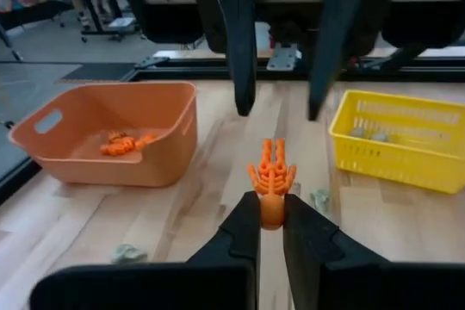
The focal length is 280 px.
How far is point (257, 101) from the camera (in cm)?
49.0
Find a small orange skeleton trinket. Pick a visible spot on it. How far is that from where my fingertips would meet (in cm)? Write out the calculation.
Where the fingertips would meet: pixel (272, 206), depth: about 11.0 cm
Small orange skeleton trinket: pixel (273, 177), depth: about 10.4 cm
Ahead = object depth - fingertip depth = 10.4 - 11.0 = -0.6 cm
Right of the fingertips: about 0.0 cm
Down from the fingertips: about -1.1 cm
Distance = sqrt(ahead^2 + right^2 + down^2) = sqrt((-0.6)^2 + 0.0^2 + (-1.1)^2) = 1.3 cm
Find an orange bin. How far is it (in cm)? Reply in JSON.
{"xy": [145, 108], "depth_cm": 41.3}
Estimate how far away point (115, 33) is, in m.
3.856
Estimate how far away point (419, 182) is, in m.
0.299
